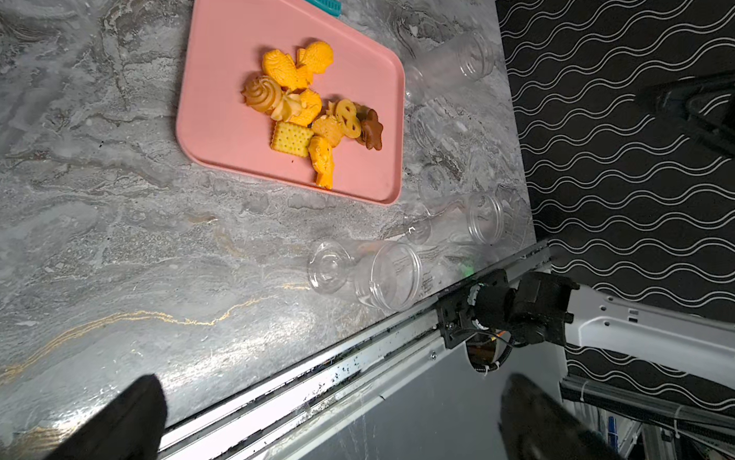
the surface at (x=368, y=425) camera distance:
0.457 m
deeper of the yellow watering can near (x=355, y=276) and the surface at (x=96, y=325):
not in the image
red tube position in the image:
no red tube visible
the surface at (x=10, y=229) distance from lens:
0.241 m
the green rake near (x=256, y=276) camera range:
not in frame
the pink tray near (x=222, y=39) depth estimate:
0.347 m
